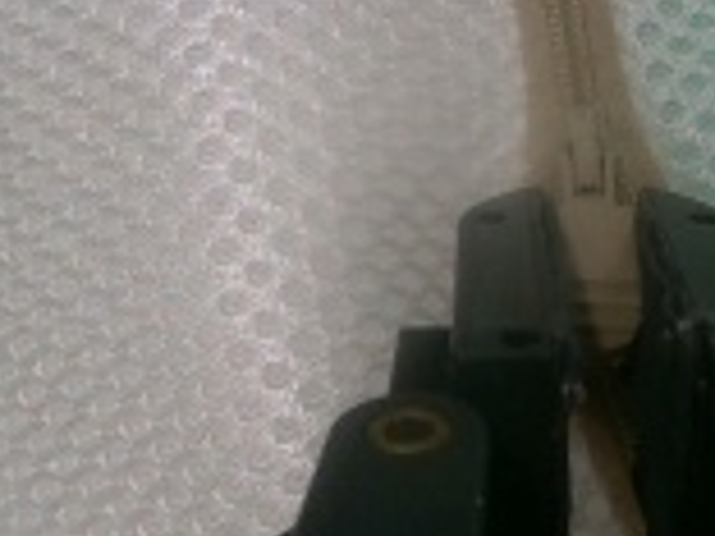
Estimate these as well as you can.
The distance between the lens and the zipper slider at x=588, y=176 is 0.103m.
From where the picture was taken, the spot at pixel x=245, y=391 is about 0.122m away.
The nearer to the camera, of the spot at pixel x=176, y=171 and the spot at pixel x=593, y=176, is the spot at pixel x=593, y=176.
The estimated depth of the spot at pixel x=341, y=116 from the camera is 0.133m.
The camera is separated from the spot at pixel x=171, y=396 by 0.128m.
The zipper slider at x=588, y=176 lies at a distance from the spot at pixel x=368, y=377 of about 0.033m.
